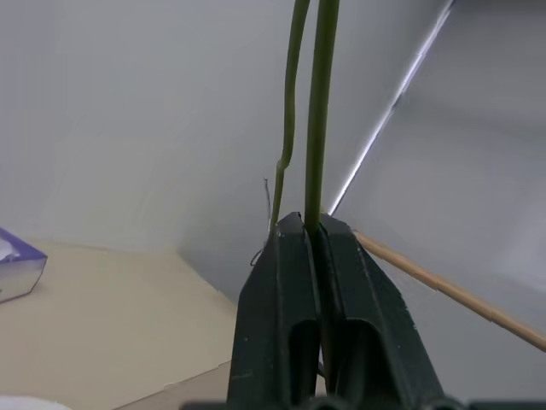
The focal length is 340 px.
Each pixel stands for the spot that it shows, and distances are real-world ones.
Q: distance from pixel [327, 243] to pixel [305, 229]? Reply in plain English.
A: I get 1.0 cm.
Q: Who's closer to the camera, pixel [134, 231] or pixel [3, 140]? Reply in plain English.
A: Pixel [3, 140], it seems.
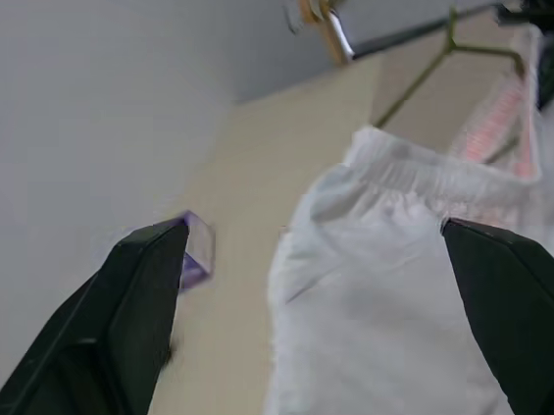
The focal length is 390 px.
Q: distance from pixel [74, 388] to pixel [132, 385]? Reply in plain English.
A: I get 1.0 cm.
